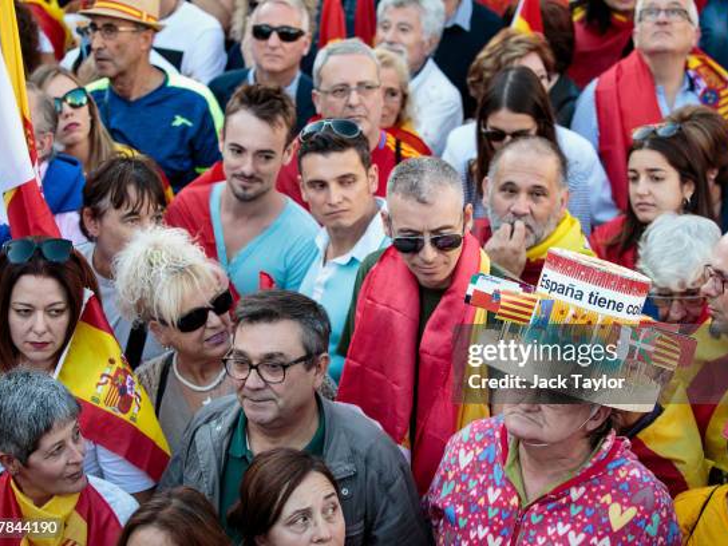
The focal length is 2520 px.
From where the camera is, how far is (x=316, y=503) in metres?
6.58

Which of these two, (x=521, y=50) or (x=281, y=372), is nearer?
(x=281, y=372)

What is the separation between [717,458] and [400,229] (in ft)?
4.23

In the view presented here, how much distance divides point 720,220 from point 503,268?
153cm

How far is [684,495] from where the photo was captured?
723cm

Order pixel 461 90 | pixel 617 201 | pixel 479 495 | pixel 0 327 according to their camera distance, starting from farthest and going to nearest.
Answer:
pixel 461 90 > pixel 617 201 > pixel 0 327 > pixel 479 495

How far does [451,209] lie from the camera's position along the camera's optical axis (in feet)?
26.8

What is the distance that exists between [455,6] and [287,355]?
740 centimetres

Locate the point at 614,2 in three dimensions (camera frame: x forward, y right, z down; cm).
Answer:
(1366, 136, -147)

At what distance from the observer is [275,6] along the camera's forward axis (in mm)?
13175

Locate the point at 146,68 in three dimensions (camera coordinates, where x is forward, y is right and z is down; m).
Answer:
(12.87, -1.11, -1.04)

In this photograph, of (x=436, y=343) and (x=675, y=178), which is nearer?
(x=436, y=343)

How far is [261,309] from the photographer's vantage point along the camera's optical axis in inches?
288

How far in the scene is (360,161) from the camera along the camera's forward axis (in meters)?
9.69

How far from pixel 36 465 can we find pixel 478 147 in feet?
13.5

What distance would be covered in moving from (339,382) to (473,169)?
8.45ft

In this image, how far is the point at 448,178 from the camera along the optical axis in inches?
328

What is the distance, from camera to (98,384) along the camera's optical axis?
321 inches

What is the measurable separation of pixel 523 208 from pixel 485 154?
149 centimetres

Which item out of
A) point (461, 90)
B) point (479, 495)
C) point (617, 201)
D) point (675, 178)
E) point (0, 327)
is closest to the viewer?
point (479, 495)

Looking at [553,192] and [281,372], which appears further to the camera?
[553,192]

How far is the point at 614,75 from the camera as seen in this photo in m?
12.3

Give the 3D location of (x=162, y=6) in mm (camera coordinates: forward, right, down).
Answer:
(14452, -1154, -1530)
